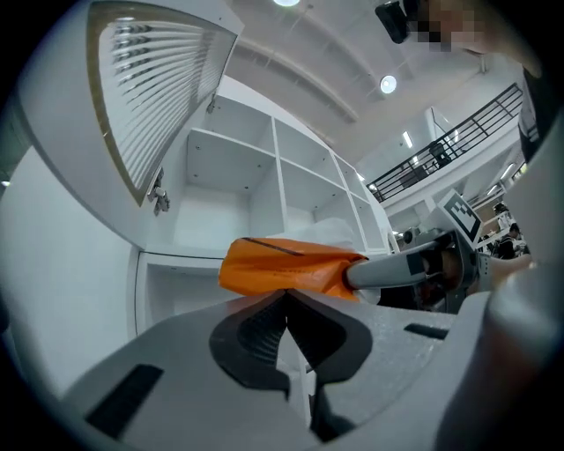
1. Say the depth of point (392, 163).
Point (392, 163) sits about 3306 millimetres away.
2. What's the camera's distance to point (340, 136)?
That's 3859 millimetres.
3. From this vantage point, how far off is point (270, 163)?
Roughly 426 millimetres from the viewpoint.
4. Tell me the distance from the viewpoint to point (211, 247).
Approximately 430 millimetres.
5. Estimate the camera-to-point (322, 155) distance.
Somewhere near 764 millimetres.
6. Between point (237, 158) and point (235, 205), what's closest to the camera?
Point (237, 158) is closest.
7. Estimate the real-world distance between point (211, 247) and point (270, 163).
356 millimetres
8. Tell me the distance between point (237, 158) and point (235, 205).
It comes to 207 millimetres.
